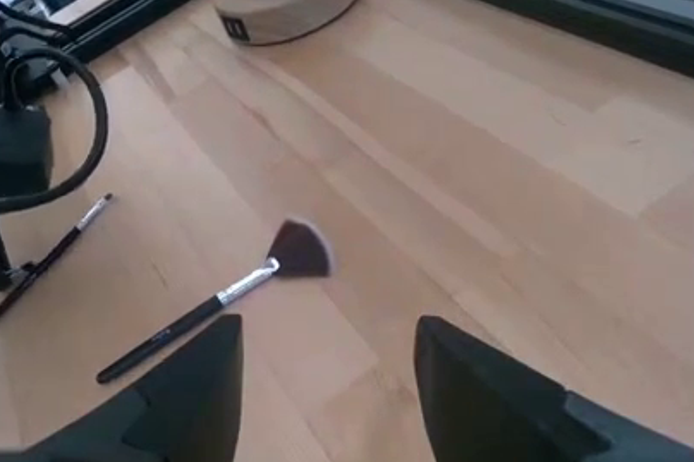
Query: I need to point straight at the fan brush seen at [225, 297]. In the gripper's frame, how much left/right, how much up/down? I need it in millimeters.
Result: 40 mm left, 79 mm down.
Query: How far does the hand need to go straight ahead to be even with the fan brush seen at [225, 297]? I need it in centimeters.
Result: 20.1 cm.
